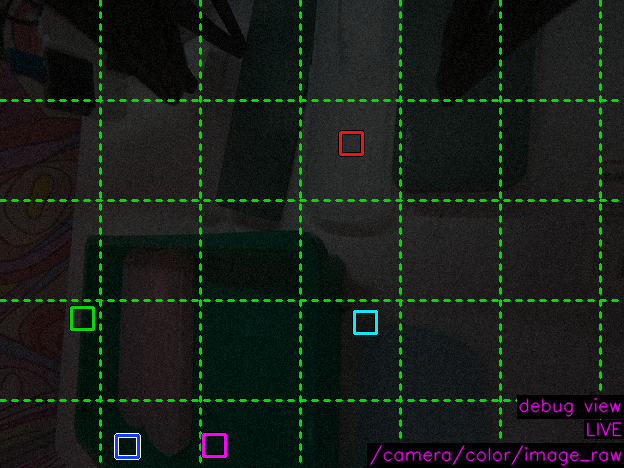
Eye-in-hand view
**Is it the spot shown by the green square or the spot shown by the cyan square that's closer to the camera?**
the spot shown by the cyan square

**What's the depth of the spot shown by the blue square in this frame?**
30.0 centimeters

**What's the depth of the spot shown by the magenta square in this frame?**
27.3 centimeters

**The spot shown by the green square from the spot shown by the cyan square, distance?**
37.7 centimeters

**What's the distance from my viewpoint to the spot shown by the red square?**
19.1 centimeters

